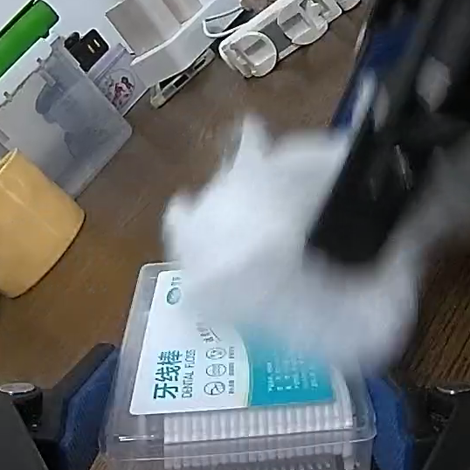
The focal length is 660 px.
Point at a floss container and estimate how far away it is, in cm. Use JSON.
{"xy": [222, 418], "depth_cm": 12.8}
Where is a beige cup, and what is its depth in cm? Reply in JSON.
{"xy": [13, 224], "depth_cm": 45.7}
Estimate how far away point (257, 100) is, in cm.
41.9
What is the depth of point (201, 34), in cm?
60.1
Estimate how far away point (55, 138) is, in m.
0.568
